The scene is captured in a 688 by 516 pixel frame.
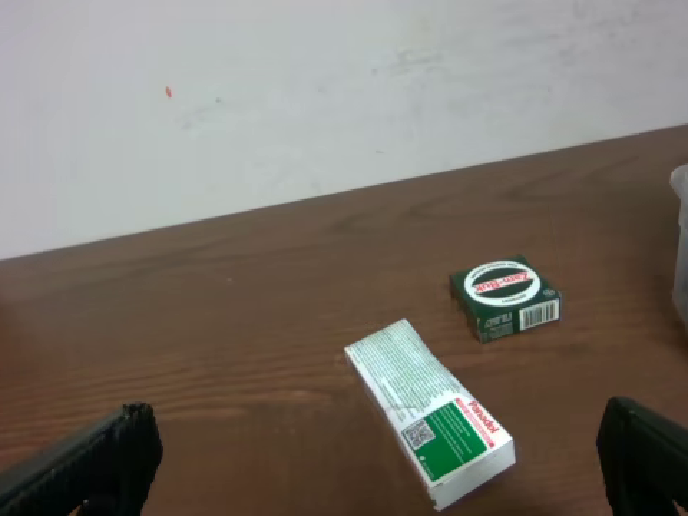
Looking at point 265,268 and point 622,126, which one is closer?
point 265,268

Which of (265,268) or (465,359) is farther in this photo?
(265,268)

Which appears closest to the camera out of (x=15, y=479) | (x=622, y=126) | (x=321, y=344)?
(x=15, y=479)

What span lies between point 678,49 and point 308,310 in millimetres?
521

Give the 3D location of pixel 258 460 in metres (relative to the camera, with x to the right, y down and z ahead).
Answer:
(-0.053, 0.127, 0.292)

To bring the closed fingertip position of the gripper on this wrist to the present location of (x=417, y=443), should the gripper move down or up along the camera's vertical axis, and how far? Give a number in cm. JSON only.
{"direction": "down", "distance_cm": 6.5}

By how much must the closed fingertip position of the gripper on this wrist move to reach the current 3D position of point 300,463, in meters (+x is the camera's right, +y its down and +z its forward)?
(-0.030, 0.091, 0.189)

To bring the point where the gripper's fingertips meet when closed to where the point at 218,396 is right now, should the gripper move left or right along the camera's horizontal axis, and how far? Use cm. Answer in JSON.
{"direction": "left", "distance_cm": 9.7}

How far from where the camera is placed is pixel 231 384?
0.36 meters

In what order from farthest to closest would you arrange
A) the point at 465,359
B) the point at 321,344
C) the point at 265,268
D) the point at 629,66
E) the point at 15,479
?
the point at 629,66
the point at 265,268
the point at 321,344
the point at 465,359
the point at 15,479

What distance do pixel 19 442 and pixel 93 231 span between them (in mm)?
359

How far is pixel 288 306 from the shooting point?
0.43 metres

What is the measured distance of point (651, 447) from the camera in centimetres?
7.5

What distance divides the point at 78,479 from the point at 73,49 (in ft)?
1.94

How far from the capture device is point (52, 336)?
0.47 meters

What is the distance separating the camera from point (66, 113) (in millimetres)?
568

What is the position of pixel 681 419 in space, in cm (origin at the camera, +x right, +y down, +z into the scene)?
(18.9, 9.0, 24.8)

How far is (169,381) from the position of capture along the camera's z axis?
0.38 m

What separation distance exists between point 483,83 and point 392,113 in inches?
4.47

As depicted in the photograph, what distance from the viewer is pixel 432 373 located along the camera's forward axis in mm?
280

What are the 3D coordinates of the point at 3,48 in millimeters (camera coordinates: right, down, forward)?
(-377, -233, 531)

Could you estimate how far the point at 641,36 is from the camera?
511 millimetres

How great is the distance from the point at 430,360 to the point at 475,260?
0.16m

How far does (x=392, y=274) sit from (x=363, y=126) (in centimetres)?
22.6

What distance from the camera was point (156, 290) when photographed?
1.668 feet

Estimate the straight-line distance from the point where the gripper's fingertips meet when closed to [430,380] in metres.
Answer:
0.19

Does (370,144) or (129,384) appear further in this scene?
(370,144)
